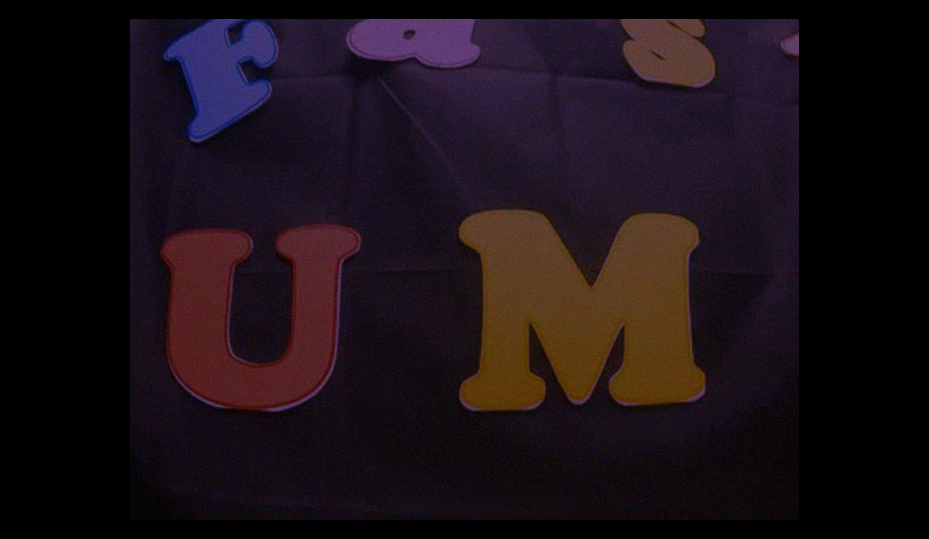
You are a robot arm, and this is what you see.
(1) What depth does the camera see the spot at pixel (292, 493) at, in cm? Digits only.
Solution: 63.4
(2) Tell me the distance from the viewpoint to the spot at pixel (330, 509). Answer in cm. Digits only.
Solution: 63.2
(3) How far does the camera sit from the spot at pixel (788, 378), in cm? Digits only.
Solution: 68.1
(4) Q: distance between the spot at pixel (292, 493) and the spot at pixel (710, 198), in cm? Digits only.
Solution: 81.9
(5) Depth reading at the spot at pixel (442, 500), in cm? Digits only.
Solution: 64.1
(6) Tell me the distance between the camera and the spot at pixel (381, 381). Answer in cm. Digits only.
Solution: 67.6
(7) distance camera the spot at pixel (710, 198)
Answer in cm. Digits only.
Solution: 74.8
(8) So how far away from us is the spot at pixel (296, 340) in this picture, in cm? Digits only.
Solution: 69.1
